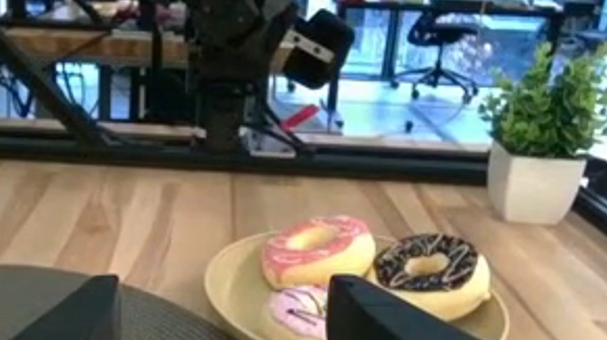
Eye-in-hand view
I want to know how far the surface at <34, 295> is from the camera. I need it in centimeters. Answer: 45.0 cm
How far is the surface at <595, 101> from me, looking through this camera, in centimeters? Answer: 65.6 cm
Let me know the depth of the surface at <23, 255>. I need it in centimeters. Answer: 50.6 cm
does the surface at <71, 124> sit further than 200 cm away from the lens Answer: no
